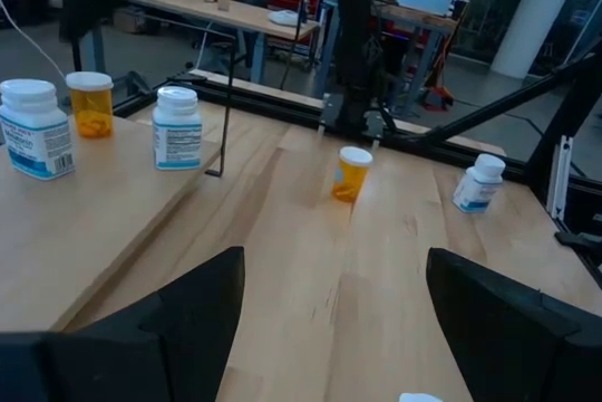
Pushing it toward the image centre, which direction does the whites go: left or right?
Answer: Right
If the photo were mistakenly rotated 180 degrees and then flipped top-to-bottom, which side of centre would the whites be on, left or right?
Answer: Right
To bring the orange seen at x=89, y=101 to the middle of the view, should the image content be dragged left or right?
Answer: Right
